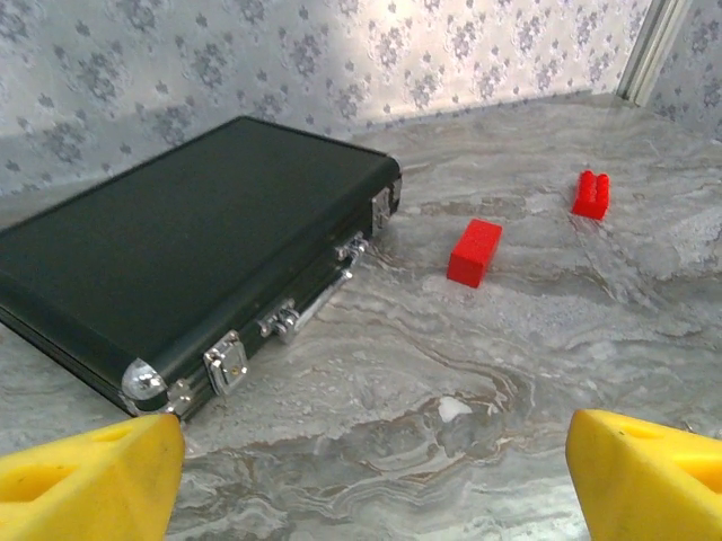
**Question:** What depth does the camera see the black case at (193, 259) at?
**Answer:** 29.9cm.

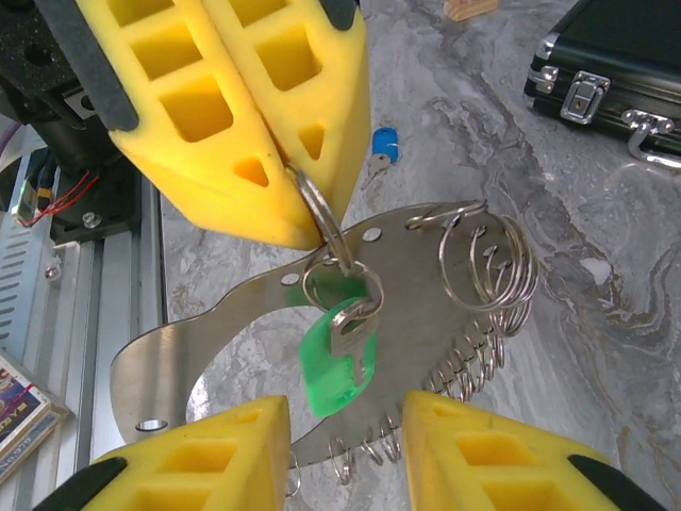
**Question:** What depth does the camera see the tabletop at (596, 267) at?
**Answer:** 28.4cm.

